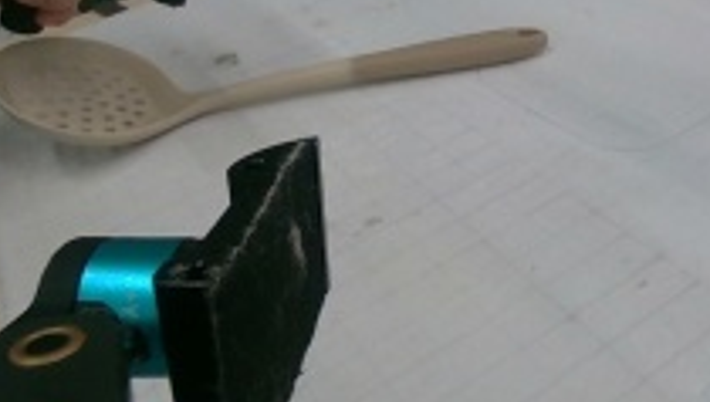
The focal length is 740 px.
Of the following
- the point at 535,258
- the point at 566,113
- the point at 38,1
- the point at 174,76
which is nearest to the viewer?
the point at 535,258

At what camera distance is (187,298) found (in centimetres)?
7.1

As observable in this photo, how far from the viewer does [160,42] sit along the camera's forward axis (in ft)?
1.950

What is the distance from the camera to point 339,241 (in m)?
0.344

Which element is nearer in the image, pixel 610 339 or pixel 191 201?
pixel 610 339

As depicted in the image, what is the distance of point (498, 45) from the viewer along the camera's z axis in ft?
1.420

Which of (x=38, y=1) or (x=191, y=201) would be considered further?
(x=38, y=1)

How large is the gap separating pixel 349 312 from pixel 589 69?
212 millimetres

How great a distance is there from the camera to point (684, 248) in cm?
28.5

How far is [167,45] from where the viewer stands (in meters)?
0.583

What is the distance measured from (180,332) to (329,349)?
22.6 centimetres

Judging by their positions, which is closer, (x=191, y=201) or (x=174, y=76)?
(x=191, y=201)

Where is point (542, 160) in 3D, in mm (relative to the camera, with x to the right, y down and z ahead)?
(93, -20, 353)

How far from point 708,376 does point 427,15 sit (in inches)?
13.83

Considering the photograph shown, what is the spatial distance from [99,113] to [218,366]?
0.427m

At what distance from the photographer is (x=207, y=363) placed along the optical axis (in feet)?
0.238

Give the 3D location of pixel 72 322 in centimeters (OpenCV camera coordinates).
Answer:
(-2.5, 1.1, 7.0)

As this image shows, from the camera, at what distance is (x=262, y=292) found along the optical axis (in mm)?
82

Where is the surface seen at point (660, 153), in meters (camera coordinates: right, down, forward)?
(0.147, -0.022, 0.335)

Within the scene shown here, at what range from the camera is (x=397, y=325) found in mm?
294

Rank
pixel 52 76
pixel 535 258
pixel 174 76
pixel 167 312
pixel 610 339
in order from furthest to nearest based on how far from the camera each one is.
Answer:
pixel 174 76
pixel 52 76
pixel 535 258
pixel 610 339
pixel 167 312

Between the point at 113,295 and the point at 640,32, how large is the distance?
42.1 centimetres
